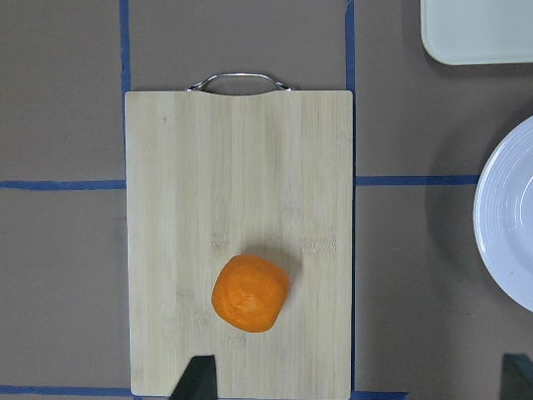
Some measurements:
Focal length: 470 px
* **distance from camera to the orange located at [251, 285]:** 43.5 cm
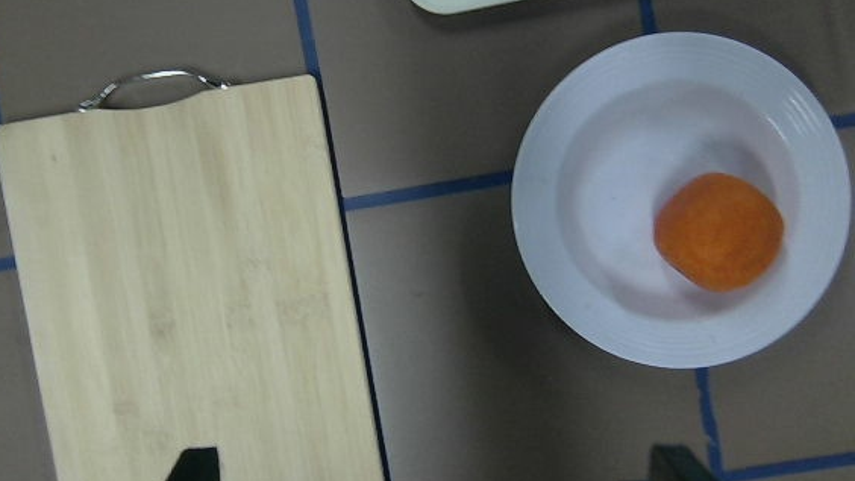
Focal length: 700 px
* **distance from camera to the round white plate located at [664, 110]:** 48.5 cm
